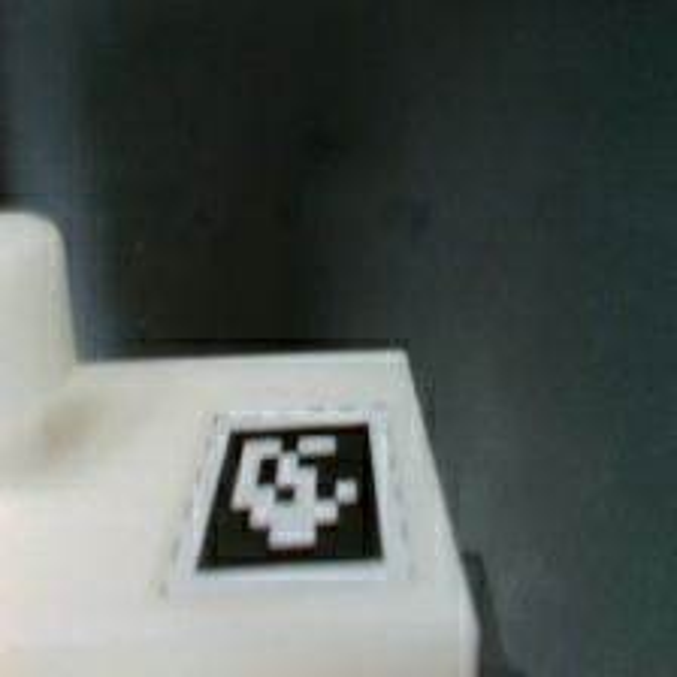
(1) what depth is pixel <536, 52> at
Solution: about 0.12m
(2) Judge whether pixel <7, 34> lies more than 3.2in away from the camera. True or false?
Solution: true
